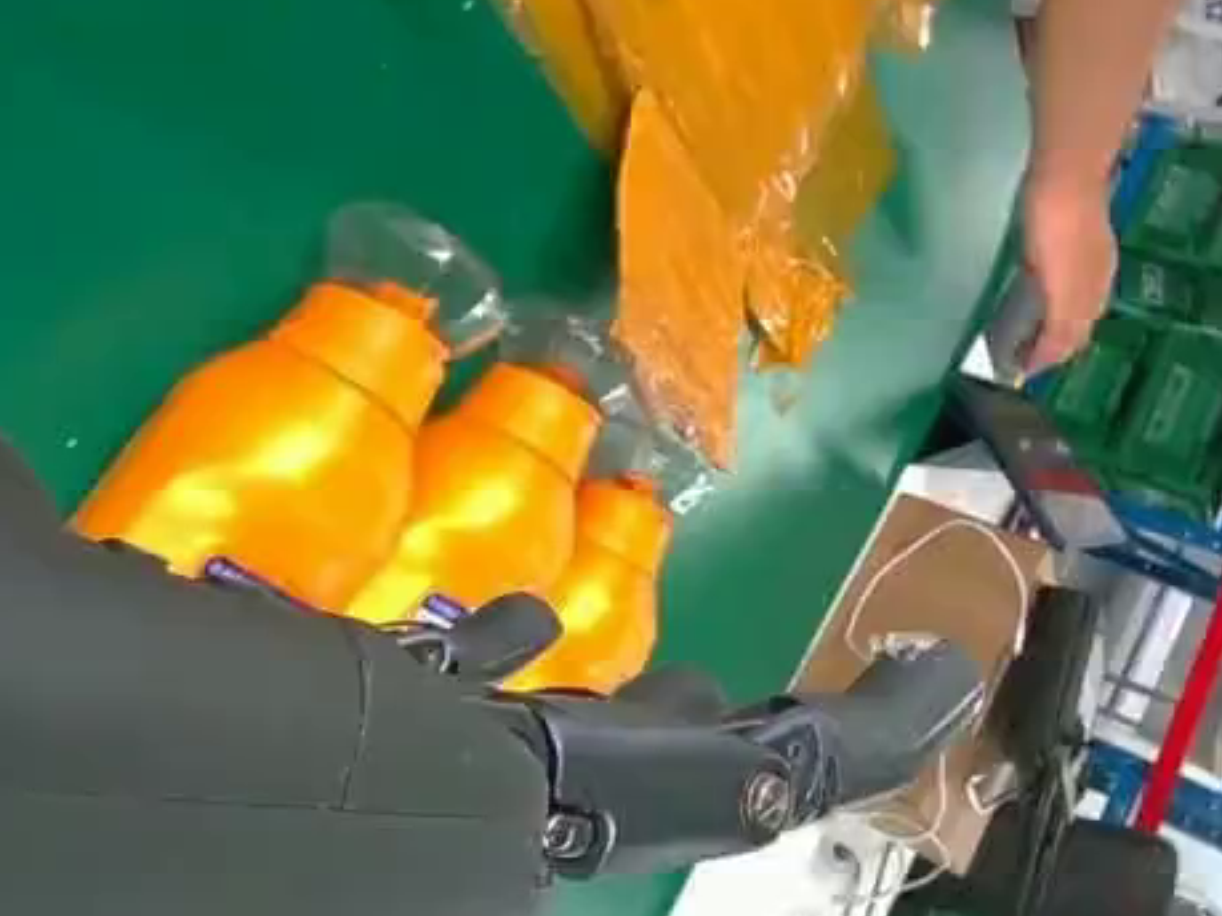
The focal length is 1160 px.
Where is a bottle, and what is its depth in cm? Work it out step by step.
Location: (256, 483)
Edges: (228, 352), (408, 502)
Size in pixels = √((408 − 228)² + (502 − 352)²) = 234 px
Physical size ≈ 6.8 cm
Distance from the camera = focal length × physical size / size in pixels = 1160 × 6.8 / 234 = 33.7 cm
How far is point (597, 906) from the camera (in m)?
0.678
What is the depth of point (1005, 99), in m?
0.811
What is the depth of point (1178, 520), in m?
2.561
